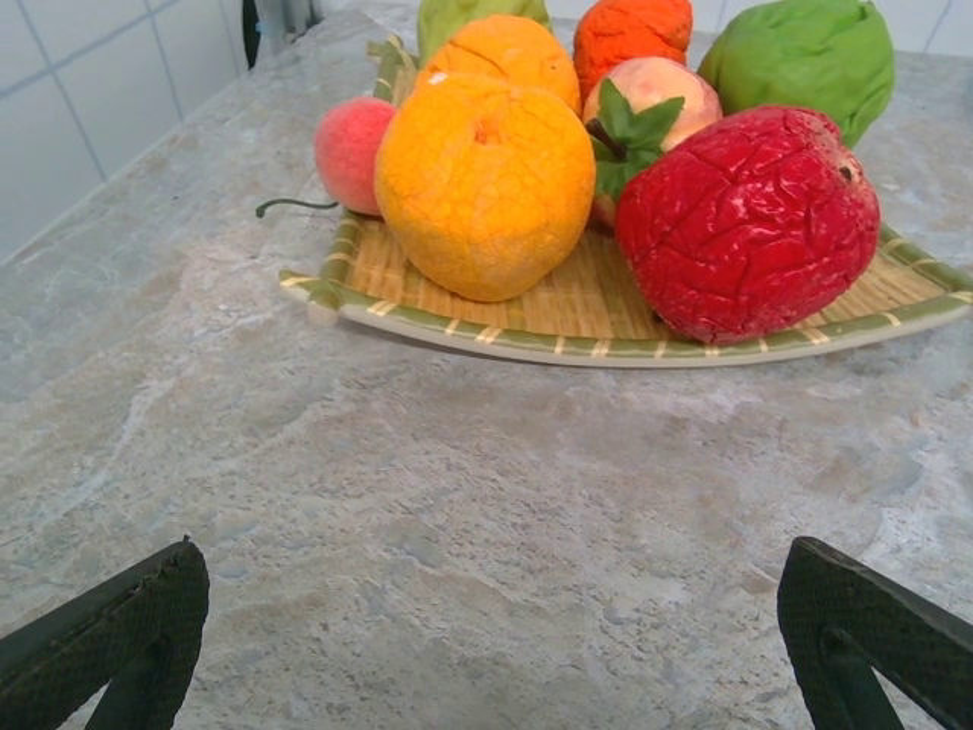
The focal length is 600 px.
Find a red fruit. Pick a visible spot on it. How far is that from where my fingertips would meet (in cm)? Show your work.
Where the fingertips would meet: at (493, 573), depth ~ 9.6 cm
Red fruit: at (751, 224), depth ~ 14.4 cm
Ahead = object depth - fingertip depth = 14.4 - 9.6 = 4.8 cm
Right of the fingertips ~ 6.3 cm
Down from the fingertips ~ -6.8 cm
Total distance = sqrt(ahead**2 + right**2 + down**2) = sqrt(4.8**2 + 6.3**2 + (-6.8)**2) = 10.4 cm
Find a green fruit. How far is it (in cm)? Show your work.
Location: (815, 53)
Opposite edges: (718, 36), (894, 83)
Apparent span = sqrt((894 - 718)**2 + (83 - 36)**2) = 182 px
Actual span ~ 6.6 cm
Distance = focal length * actual span / apparent span = 600 * 6.6 / 182 = 21.8 cm
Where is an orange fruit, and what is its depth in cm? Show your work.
Location: (484, 163)
Opposite edges: (376, 160), (588, 215)
Apparent span = sqrt((588 - 376)**2 + (215 - 160)**2) = 219 px
Actual span ~ 6.3 cm
Distance = focal length * actual span / apparent span = 600 * 6.3 / 219 = 17.3 cm
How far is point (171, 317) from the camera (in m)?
0.205
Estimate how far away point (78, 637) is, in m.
0.067
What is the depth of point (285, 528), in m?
0.151
